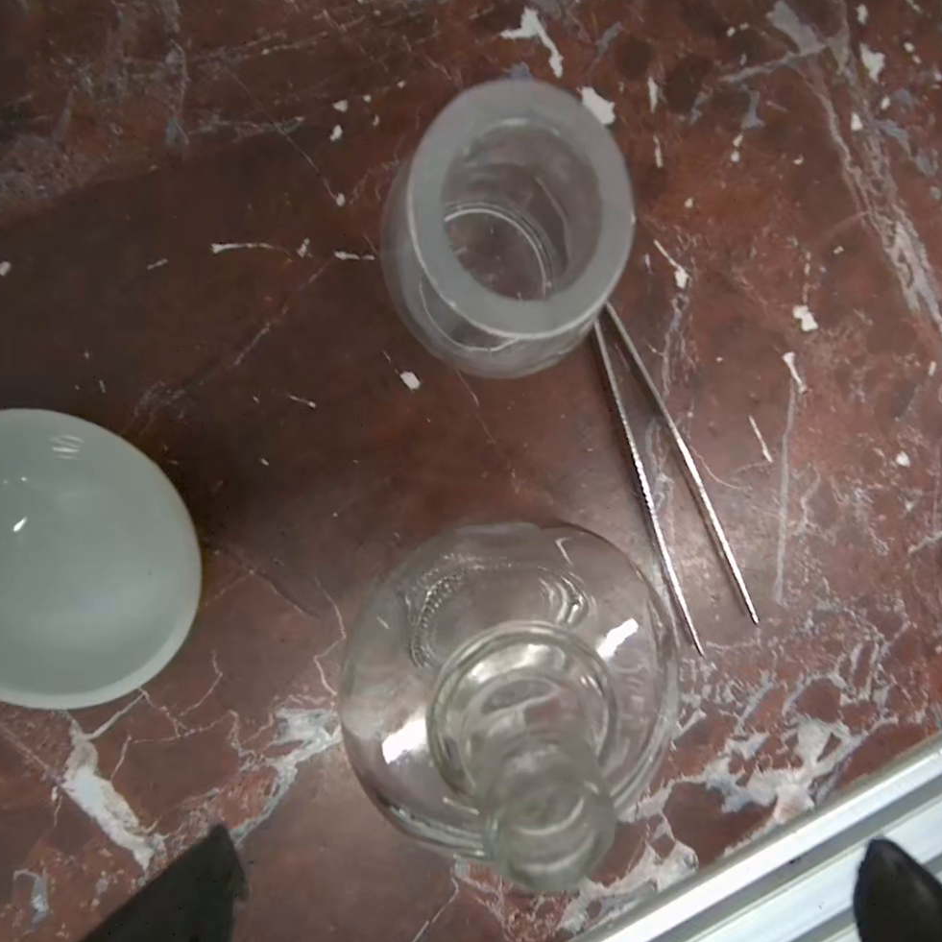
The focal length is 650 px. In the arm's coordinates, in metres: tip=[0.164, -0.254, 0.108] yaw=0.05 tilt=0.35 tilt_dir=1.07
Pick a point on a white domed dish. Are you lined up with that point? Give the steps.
White domed dish: pixel (42, 547)
Going straight down, the gripper lands at: (471, 635)
Gap right in the image ≈ -0.103 m
Gap up in the image ≈ 0.033 m
Image right, in the arm's axes = (cos(yaw), sin(yaw)) = (cos(0.05), sin(0.05)) = (0.999, 0.050)
Image up, in the arm's axes = (-sin(yaw), cos(yaw)) = (-0.050, 0.999)
Move = gap right × image right + gap up × image up = -0.103 × (0.999, 0.050) + 0.033 × (-0.050, 0.999) = (-0.105, 0.028) m
Target = tip + move = (0.164, -0.254) + (-0.105, 0.028) = (0.059, -0.226) m
Distance to move = √((-0.105)² + 0.028²) = 0.109 m
Lined up (within 0.02 m)? 0.109 ≥ 0.02, so no
